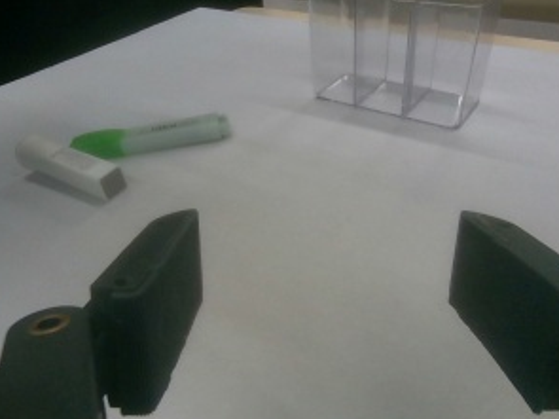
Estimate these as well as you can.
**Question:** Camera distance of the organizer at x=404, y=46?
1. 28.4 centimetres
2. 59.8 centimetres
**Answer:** 1

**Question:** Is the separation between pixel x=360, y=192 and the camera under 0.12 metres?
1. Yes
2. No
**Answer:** 2

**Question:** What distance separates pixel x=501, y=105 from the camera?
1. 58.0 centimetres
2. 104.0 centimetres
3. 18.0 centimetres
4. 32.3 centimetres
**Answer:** 4

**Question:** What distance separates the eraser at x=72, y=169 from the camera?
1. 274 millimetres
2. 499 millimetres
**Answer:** 1

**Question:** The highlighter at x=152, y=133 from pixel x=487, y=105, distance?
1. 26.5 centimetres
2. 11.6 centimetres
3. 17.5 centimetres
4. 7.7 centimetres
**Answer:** 1

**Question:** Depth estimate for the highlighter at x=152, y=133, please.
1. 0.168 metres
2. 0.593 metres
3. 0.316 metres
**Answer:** 3

